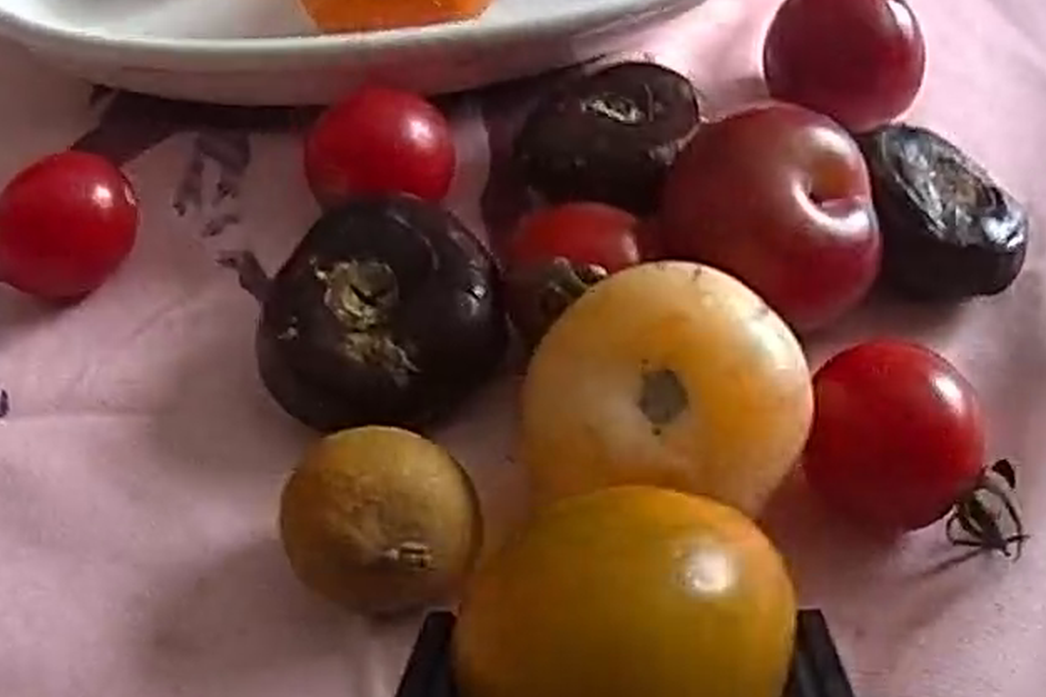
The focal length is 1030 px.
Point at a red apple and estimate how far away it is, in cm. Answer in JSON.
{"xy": [774, 214], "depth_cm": 16.8}
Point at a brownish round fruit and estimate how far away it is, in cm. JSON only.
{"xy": [378, 520], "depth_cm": 13.6}
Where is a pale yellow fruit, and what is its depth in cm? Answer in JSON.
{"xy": [665, 386], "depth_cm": 13.8}
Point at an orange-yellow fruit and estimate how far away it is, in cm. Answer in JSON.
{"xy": [629, 649], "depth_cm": 9.7}
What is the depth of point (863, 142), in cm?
19.7
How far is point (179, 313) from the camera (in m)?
0.185
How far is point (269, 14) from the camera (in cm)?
24.9
